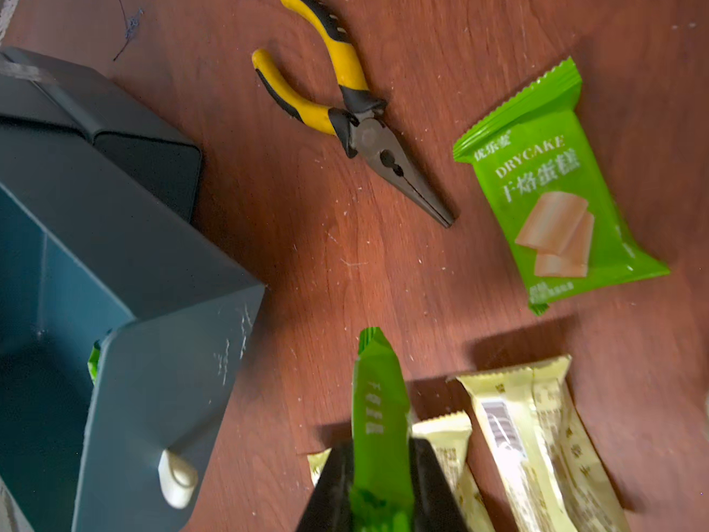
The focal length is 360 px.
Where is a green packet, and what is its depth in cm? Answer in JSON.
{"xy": [525, 148], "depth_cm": 14.2}
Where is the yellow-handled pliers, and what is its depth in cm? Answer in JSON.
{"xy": [363, 133], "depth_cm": 18.4}
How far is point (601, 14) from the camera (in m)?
0.13
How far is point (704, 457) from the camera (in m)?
0.13
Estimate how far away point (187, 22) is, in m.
0.28
